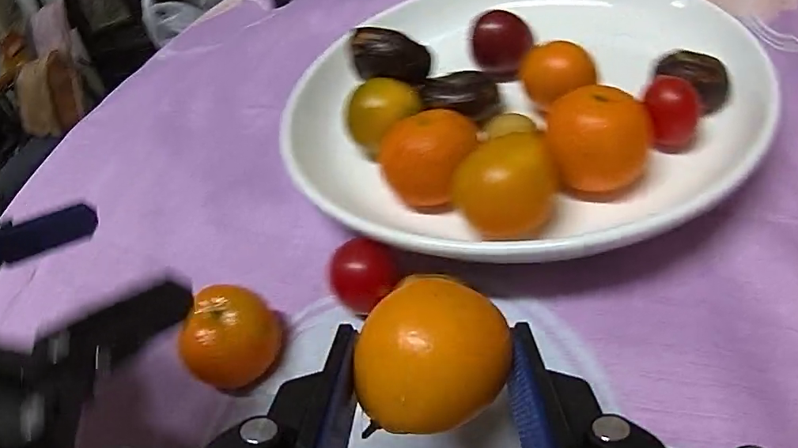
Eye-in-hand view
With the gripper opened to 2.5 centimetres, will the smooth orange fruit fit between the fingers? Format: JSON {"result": false}
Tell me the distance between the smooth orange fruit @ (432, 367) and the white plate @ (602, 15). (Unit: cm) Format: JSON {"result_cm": 27.5}
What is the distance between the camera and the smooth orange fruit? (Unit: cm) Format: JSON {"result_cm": 9.6}
